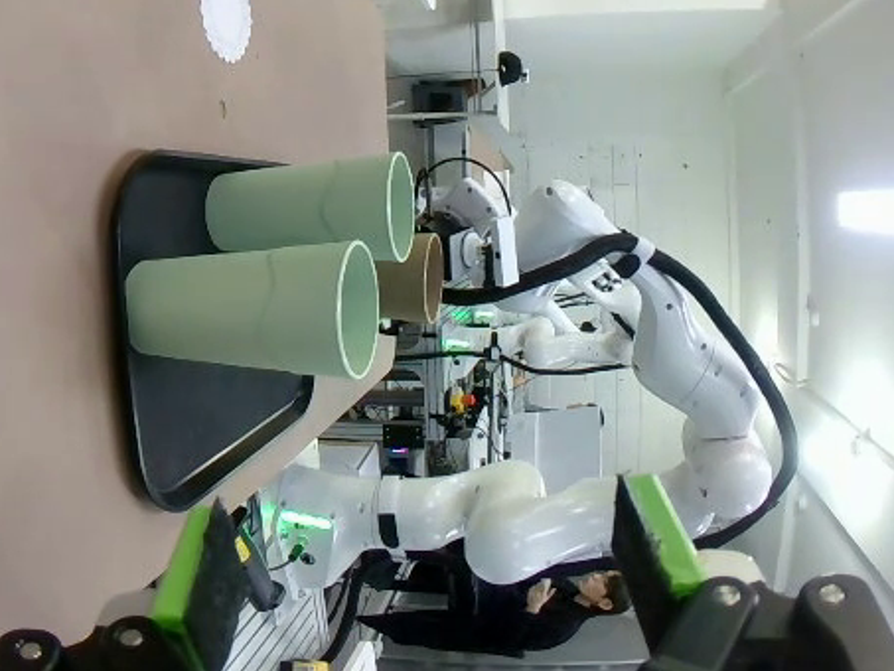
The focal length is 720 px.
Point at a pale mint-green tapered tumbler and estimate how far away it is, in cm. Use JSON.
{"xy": [297, 306], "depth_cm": 40.7}
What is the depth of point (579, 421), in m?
2.589
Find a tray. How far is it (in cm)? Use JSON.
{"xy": [196, 415], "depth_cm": 53.3}
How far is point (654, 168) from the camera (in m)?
5.039
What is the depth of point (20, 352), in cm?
34.7
